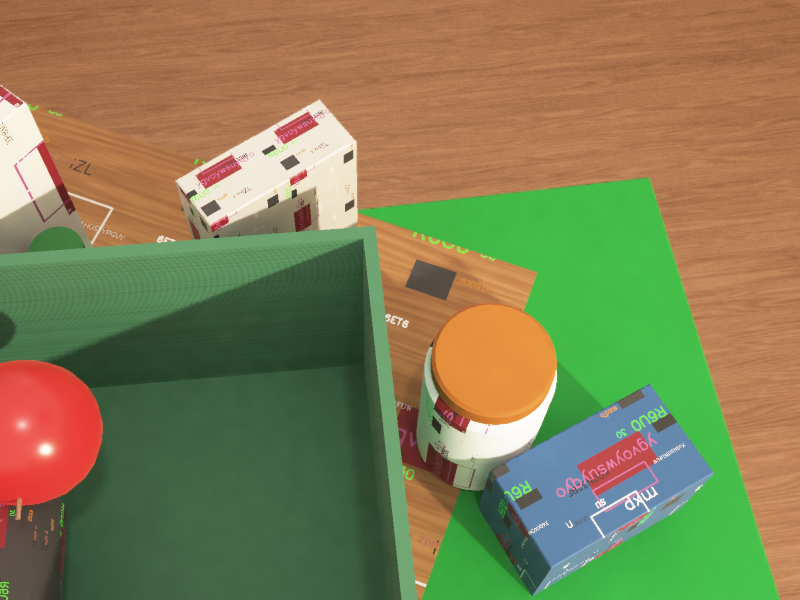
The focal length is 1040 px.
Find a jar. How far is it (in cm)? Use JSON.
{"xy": [483, 392], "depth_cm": 55.9}
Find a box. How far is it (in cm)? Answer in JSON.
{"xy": [591, 488], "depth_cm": 59.3}
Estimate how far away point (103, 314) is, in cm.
59.9
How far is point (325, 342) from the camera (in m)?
0.664
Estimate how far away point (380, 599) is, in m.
0.631
